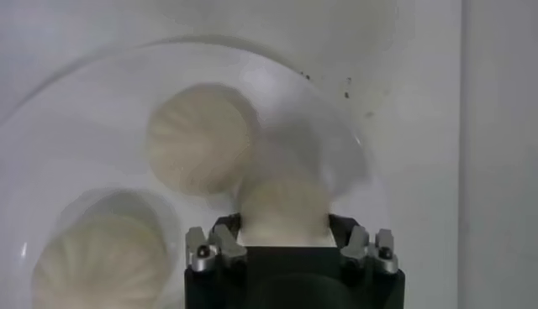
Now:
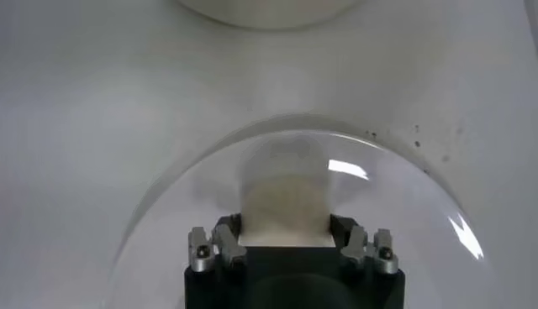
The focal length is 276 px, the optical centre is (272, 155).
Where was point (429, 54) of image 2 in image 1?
[374, 12]
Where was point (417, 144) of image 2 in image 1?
[346, 95]
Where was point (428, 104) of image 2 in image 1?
[364, 59]
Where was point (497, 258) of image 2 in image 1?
[395, 210]
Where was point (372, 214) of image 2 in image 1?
[292, 153]
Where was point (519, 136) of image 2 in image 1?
[434, 107]
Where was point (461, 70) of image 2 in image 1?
[400, 34]
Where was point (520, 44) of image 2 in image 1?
[452, 24]
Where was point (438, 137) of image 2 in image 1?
[367, 92]
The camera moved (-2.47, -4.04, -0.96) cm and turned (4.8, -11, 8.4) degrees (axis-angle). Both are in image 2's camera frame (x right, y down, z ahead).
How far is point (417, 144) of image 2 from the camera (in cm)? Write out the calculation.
Same point in image 1: (346, 95)
Lens distortion: small
Corrected for the turn = (346, 95) rotated by (-4.8, 11, -8.4) degrees = (396, 101)
Disparity in y = 101 − 144 = -43 px
Pixels from centre = 101 − 155 = -54 px
Depth = (focal length × move down − pixels from centre × move ahead) ÷ disparity = (276 × (-4.04) − (-54) × (-0.96)) ÷ (-43) = (-1115.04 − 51.84) ÷ (-43) = -1166.88 ÷ (-43) = 27.1 cm
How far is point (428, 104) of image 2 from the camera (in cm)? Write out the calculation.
Same point in image 1: (364, 59)
Lens distortion: small
Corrected for the turn = (364, 59) rotated by (-4.8, 11, -8.4) degrees = (409, 61)
Disparity in y = 61 − 104 = -43 px
Pixels from centre = 61 − 155 = -94 px
Depth = (focal length × move down − pixels from centre × move ahead) ÷ disparity = (276 × (-4.04) − (-94) × (-0.96)) ÷ (-43) = (-1115.04 − 90.24) ÷ (-43) = -1205.28 ÷ (-43) = 28.0 cm
